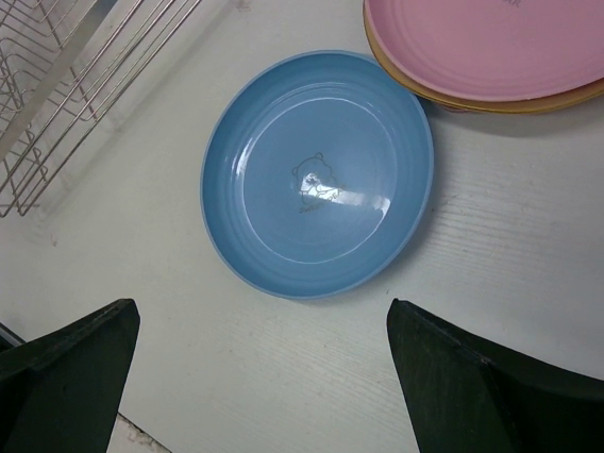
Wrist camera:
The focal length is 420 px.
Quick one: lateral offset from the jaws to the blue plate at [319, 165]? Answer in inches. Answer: Right: 1.9 inches
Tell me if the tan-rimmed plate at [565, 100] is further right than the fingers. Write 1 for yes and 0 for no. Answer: 1
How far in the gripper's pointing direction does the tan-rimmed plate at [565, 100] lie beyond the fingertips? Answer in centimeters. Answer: Roughly 13.7 centimeters
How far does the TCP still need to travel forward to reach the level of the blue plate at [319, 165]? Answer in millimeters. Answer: Roughly 196 millimeters
